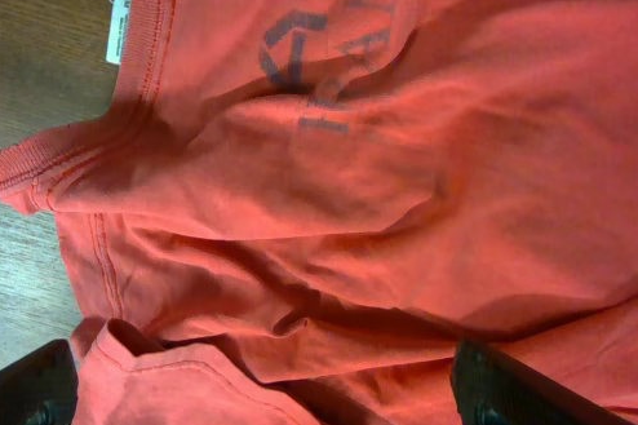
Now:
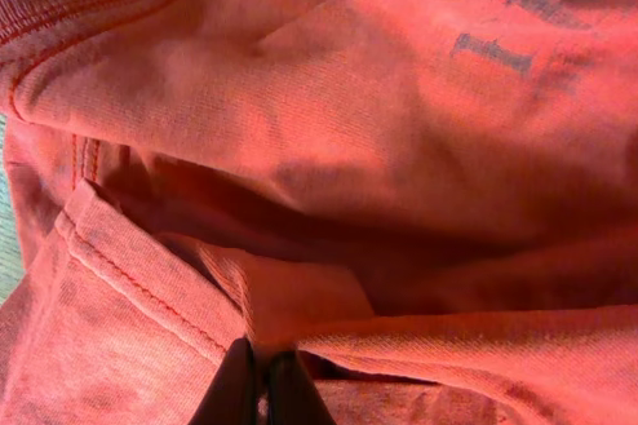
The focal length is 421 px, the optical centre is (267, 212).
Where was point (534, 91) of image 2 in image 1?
[353, 143]
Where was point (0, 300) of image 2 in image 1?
[68, 329]
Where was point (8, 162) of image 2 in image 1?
[59, 238]
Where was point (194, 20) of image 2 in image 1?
[149, 140]
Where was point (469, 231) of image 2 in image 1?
[346, 237]
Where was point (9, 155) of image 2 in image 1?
[59, 234]
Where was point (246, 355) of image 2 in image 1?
on the gripper
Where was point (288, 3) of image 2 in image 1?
[199, 121]
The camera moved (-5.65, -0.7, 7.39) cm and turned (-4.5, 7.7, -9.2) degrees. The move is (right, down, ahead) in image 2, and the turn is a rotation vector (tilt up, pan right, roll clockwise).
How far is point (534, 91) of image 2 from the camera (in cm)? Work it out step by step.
Same point in image 1: (353, 143)
Lens distortion: small
Without the rotation = (353, 143) rotated by (4.5, -7.7, 9.2) degrees = (309, 121)
Shift in x = 309 − 534 = -225 px
Pixels from centre = 309 − 267 = 42 px
Depth = (focal length × move right − pixels from centre × move ahead) / shift = (421 × (-5.65) − 42 × 7.39) / (-225) = (-2378.65 − 310.38) / (-225) = -2689.03 / (-225) = 12.0 cm
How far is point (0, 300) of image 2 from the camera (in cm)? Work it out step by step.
Same point in image 1: (68, 329)
Lens distortion: small
Without the rotation = (68, 329) rotated by (4.5, -7.7, 9.2) degrees = (-17, 262)
Shift in y = 262 − 300 = -38 px
Pixels from centre = 262 − 212 = 50 px
Depth = (focal length × move down − pixels from centre × move ahead) / shift = (421 × (-0.7) − 50 × 7.39) / (-38) = (-294.7 − 369.5) / (-38) = -664.2 / (-38) = 17.5 cm
